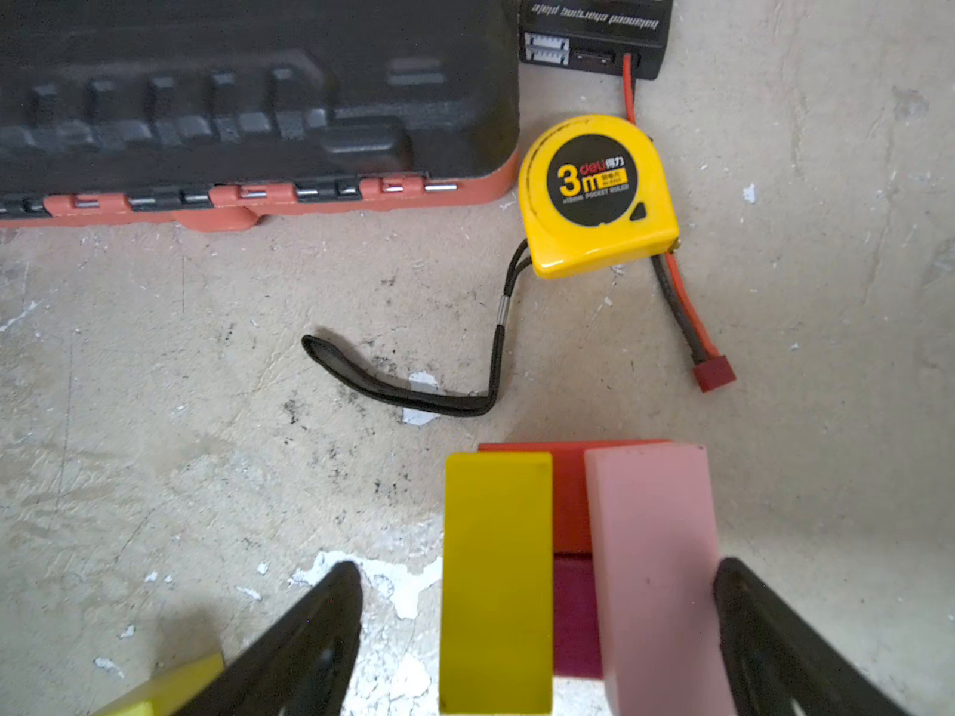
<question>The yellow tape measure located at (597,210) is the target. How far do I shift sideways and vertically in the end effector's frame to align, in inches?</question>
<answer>1.0 in to the right; 2.5 in up</answer>
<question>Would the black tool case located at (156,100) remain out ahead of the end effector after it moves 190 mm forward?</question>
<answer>nope</answer>
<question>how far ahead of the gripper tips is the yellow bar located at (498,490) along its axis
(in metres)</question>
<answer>0.019 m</answer>
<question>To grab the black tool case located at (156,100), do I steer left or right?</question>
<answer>left</answer>
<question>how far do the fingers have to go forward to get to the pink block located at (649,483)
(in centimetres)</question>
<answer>1.7 cm</answer>
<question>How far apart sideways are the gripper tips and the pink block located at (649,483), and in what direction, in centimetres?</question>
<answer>3.1 cm to the right</answer>
